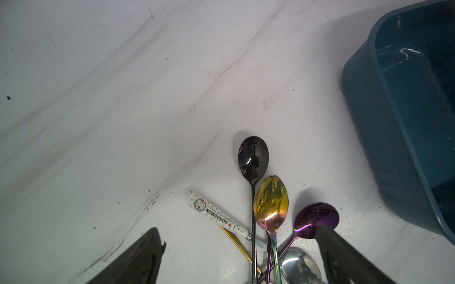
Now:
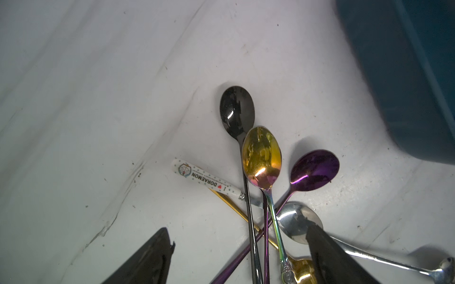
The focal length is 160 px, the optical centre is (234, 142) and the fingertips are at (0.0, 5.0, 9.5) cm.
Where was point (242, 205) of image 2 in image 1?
[247, 245]
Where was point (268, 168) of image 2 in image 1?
[277, 215]
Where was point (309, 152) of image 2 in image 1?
[314, 203]
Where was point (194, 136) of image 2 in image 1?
[211, 173]
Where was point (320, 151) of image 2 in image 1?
[323, 204]
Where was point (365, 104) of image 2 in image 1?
[361, 165]
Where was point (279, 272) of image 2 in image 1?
out of view
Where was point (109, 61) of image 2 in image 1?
[144, 96]
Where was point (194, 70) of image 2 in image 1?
[218, 115]
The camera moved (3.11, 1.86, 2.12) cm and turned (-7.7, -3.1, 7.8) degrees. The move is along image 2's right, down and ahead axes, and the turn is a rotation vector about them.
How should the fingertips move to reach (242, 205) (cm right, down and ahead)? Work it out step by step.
Same point in image 1: (247, 245)
Lens distortion: small
Without the rotation = (247, 245) rotated by (7.7, 3.1, -7.8) degrees = (266, 215)
Shift in x = 266 - 242 = 24 px
Pixels from centre = 266 - 234 = 32 px
Depth = (focal length * move right - pixels from centre * move ahead) / shift = (160 * 3.11 - 32 * 2.12) / 24 = (497.6 - 67.84) / 24 = 429.76 / 24 = 17.9 cm
Right of the camera ~ 0.8 cm
Down from the camera ~ 6.6 cm
Offset = (right, down, depth) - fingertips = (0.8, 6.6, 17.9) - (0.0, 5.0, 9.5) = (0.8, 1.6, 8.4) cm
Is that point where the fingertips would close? no
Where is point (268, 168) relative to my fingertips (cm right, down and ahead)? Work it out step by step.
Same point in image 1: (277, 215)
Lens distortion: small
Without the rotation = (277, 215) rotated by (7.7, 3.1, -7.8) degrees = (292, 185)
Shift in x = 292 - 268 = 24 px
Pixels from centre = 292 - 234 = 58 px
Depth = (focal length * move right - pixels from centre * move ahead) / shift = (160 * 3.11 - 58 * 2.12) / 24 = (497.6 - 122.96) / 24 = 374.64 / 24 = 15.6 cm
Right of the camera ~ 3.3 cm
Down from the camera ~ 2.3 cm
Offset = (right, down, depth) - fingertips = (3.3, 2.3, 15.6) - (0.0, 5.0, 9.5) = (3.3, -2.7, 6.1) cm
Is that point where the fingertips would close? no
